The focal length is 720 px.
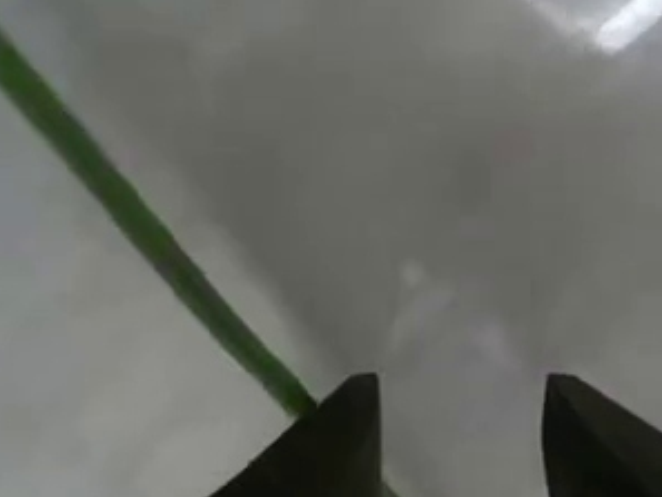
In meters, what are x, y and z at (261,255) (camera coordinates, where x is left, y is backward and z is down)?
(0.012, -0.128, 0.001)

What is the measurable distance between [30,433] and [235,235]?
62 millimetres

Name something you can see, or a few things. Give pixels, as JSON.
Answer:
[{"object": "thin green stem", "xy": [99, 195]}]

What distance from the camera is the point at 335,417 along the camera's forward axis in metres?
0.087

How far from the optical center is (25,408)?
145 mm

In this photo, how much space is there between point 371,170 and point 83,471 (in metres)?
0.087

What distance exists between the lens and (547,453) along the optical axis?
3.94 inches

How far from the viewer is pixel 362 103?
116mm

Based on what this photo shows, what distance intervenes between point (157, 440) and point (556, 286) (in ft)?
0.274

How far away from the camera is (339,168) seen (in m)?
0.120

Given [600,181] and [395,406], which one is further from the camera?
[395,406]

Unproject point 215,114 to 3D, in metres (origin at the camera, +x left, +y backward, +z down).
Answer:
(0.018, -0.119, -0.021)

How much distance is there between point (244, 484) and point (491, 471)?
0.086 m

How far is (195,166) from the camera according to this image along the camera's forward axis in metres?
0.123

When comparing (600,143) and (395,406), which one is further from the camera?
(395,406)

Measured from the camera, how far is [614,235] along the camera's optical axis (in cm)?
12.0

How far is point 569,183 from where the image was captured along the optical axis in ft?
0.384
